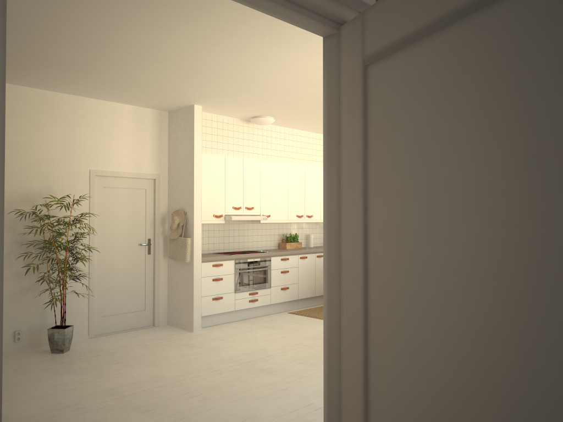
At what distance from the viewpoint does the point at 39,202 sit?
5470 millimetres

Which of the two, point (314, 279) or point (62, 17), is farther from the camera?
point (314, 279)

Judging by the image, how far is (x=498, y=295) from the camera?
0.83 metres

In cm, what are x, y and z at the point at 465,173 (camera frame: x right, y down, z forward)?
(34, -6, 90)

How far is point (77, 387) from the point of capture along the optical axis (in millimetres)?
4185

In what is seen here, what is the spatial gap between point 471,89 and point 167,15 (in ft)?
10.0

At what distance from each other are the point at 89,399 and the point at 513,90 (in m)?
4.02

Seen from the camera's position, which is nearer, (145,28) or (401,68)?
(401,68)

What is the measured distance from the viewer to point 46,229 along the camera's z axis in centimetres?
552

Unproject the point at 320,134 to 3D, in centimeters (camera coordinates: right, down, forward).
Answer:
(68, -126, 843)

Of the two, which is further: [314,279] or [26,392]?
[314,279]

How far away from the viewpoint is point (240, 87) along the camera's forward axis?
5394mm

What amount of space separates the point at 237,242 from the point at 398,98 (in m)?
6.53

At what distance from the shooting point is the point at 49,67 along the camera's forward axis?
4700mm

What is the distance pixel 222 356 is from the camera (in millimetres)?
5110

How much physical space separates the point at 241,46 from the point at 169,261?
3444 mm

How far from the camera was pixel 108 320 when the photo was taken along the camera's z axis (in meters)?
6.05

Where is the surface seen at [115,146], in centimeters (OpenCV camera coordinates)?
(-209, -76, 611)

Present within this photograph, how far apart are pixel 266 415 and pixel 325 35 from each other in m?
3.01

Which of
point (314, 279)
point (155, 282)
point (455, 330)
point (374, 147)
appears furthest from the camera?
point (314, 279)

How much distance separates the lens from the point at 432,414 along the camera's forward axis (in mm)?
977

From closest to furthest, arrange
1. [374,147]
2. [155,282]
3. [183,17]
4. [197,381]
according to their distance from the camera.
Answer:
1. [374,147]
2. [183,17]
3. [197,381]
4. [155,282]

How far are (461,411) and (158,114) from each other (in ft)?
20.4
